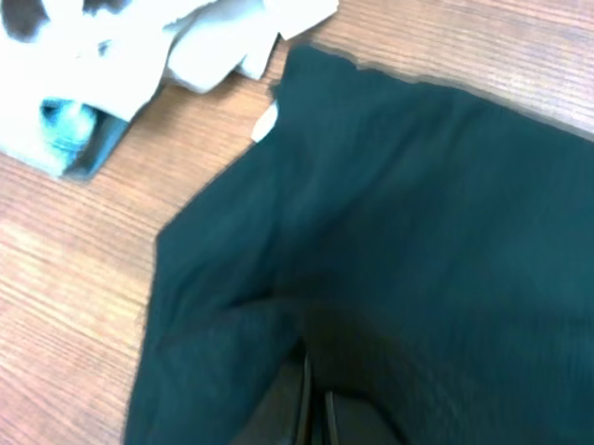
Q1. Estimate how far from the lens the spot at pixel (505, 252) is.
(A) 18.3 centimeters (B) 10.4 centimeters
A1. A

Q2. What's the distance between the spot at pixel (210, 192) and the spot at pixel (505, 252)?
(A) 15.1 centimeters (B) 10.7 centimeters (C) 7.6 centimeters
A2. A

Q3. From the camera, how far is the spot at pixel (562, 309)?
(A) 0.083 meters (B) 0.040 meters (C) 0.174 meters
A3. C

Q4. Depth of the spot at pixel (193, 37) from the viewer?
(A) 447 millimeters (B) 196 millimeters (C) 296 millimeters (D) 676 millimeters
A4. B

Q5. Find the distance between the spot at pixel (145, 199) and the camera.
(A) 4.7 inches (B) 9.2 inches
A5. B

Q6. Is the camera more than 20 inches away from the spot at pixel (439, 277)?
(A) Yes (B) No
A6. B

